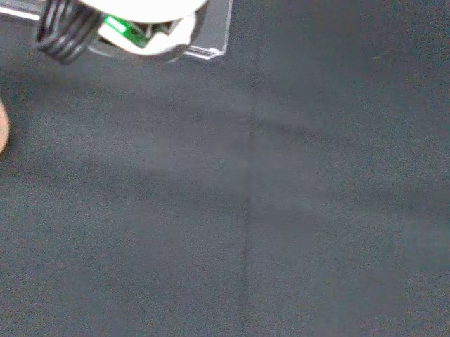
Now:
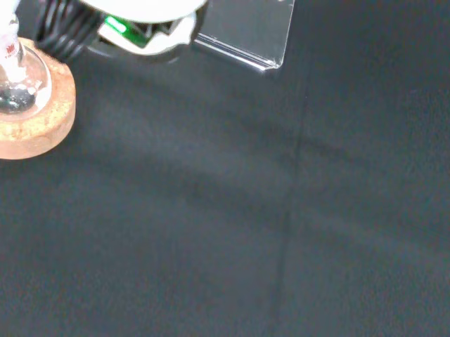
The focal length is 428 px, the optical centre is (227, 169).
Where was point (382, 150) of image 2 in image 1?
[344, 122]
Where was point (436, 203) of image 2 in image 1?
[410, 167]
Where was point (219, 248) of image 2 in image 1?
[174, 244]
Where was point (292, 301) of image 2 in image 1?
[260, 289]
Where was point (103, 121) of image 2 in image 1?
[38, 132]
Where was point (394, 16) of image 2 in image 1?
out of view
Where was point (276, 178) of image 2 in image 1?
[231, 165]
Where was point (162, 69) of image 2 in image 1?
[98, 72]
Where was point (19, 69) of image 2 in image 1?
out of view
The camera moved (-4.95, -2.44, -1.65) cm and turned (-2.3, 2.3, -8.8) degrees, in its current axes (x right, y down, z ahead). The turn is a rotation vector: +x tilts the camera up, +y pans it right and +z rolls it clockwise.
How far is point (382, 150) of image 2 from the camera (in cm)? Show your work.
Match in image 1: (344, 122)
Lens distortion: small
Without the rotation = (344, 122) rotated by (2.3, -2.3, 8.8) degrees = (333, 122)
Shift in x = 333 − 382 = -49 px
Pixels from centre = 333 − 227 = 106 px
Depth = (focal length × move right − pixels from centre × move ahead) ÷ shift = (428 × (-4.95) − 106 × (-1.65)) ÷ (-49) = (-2118.6 − (-174.9)) ÷ (-49) = -1943.7 ÷ (-49) = 39.7 cm
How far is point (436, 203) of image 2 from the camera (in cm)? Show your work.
Match in image 1: (410, 167)
Lens distortion: small
Without the rotation = (410, 167) rotated by (2.3, -2.3, 8.8) degrees = (390, 176)
Shift in x = 390 − 436 = -46 px
Pixels from centre = 390 − 227 = 163 px
Depth = (focal length × move right − pixels from centre × move ahead) ÷ shift = (428 × (-4.95) − 163 × (-1.65)) ÷ (-46) = (-2118.6 − (-268.95)) ÷ (-46) = -1849.65 ÷ (-46) = 40.2 cm
